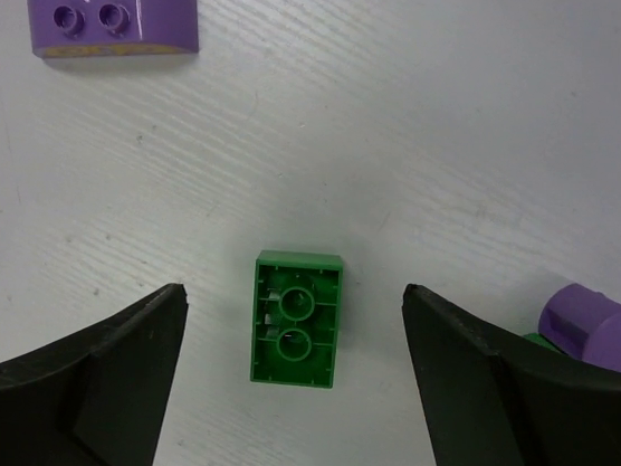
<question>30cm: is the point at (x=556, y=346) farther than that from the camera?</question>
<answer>no</answer>
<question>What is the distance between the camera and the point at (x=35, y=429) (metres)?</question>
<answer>roughly 0.064m</answer>
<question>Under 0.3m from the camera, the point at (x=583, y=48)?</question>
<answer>yes</answer>
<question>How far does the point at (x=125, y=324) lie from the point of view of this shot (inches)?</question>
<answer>roughly 4.1in</answer>
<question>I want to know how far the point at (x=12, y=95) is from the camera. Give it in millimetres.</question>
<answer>roughly 170mm</answer>
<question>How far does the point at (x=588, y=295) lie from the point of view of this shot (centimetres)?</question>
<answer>roughly 16.6cm</answer>
